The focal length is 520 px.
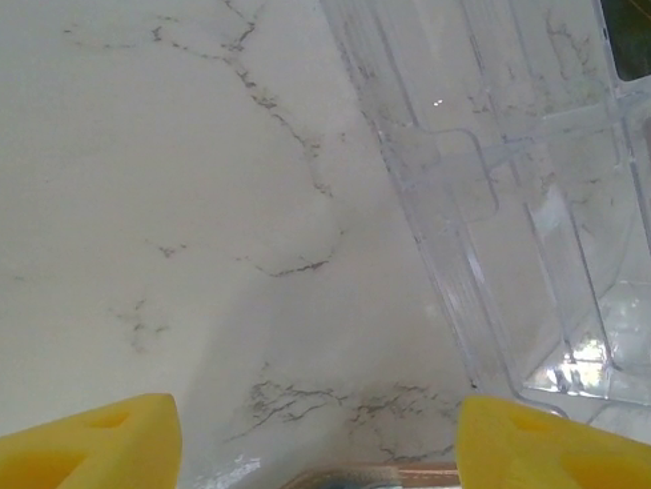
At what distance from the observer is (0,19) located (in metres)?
0.106

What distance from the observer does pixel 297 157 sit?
0.479ft

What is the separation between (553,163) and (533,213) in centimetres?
2.4

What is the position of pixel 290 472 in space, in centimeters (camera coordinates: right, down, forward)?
(-1.0, 6.6, 14.8)

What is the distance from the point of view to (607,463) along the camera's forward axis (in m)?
0.070

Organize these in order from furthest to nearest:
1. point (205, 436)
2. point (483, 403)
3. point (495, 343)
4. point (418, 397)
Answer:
point (495, 343), point (418, 397), point (205, 436), point (483, 403)

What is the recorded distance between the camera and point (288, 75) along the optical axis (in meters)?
0.144

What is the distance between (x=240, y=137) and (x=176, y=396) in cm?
6.8

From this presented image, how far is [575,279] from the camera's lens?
0.738ft

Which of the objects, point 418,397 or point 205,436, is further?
point 418,397

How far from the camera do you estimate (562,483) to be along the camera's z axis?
0.208ft

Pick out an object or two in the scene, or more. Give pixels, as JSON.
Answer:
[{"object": "clear tray", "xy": [529, 209]}]

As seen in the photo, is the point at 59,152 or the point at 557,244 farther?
the point at 557,244

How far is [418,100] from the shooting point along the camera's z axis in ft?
0.560

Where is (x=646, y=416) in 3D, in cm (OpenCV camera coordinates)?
(16.5, 8.8, 26.7)

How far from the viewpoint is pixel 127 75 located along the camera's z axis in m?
0.120

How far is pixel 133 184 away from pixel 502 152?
0.134 metres

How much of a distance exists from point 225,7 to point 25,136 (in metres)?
0.058
